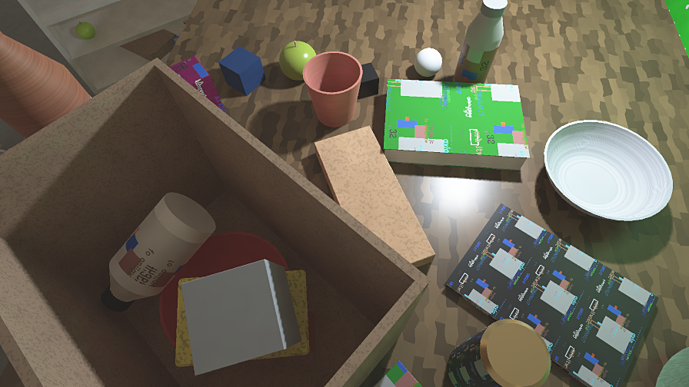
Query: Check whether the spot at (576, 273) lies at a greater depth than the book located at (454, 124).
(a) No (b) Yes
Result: a
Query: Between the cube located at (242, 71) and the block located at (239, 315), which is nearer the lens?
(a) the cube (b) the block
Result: b
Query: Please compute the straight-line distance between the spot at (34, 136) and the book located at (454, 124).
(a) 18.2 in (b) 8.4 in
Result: a
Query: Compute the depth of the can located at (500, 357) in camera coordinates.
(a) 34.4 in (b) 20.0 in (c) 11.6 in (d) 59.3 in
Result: c
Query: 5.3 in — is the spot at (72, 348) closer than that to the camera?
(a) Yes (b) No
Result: b
